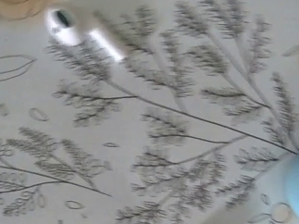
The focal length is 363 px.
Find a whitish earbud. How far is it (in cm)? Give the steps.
Pixel: (64, 27)
Endpoints: (46, 17), (122, 43)
Size in pixels = √((122 - 46)² + (43 - 17)²) = 80 px
Physical size ≈ 2.8 cm
Depth = focal length · physical size / size in pixels = 363 · 2.8 / 80 = 12.7 cm
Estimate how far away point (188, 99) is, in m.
0.143
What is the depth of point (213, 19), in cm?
14.1
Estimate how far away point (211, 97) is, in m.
0.144
